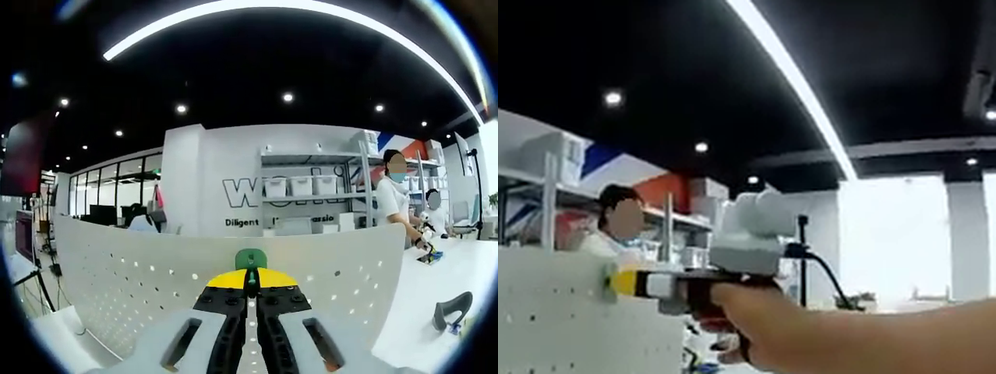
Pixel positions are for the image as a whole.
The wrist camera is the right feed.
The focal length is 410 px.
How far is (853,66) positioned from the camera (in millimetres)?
3587

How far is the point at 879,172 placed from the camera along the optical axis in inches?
231.25

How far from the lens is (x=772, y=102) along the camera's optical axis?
428.8cm

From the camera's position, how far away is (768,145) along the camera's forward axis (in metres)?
5.436

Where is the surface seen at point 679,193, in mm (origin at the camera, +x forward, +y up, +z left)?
(5183, -87, 861)

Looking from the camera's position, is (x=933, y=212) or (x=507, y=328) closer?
(x=507, y=328)

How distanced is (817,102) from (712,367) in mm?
2566

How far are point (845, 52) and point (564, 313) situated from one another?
347.5 cm

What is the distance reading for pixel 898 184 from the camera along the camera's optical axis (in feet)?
19.048

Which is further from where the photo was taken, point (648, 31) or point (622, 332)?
point (648, 31)

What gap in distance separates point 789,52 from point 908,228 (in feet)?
12.403

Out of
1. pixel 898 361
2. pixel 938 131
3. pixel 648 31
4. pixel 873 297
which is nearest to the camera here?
pixel 898 361

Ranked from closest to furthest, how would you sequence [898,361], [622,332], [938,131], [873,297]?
1. [898,361]
2. [622,332]
3. [873,297]
4. [938,131]

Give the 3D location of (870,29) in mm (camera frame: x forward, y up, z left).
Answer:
(3053, 1281, -1072)

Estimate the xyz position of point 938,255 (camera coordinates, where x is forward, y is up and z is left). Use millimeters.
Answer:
(5358, -775, -2830)

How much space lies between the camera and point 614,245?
1.726m

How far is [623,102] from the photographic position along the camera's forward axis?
3.913 meters

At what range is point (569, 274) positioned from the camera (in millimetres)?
365

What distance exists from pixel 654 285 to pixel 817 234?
5.656m

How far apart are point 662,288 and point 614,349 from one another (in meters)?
0.127

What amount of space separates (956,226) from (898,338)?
5994 millimetres

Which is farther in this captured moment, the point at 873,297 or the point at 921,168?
the point at 921,168

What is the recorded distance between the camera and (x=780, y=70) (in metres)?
2.919
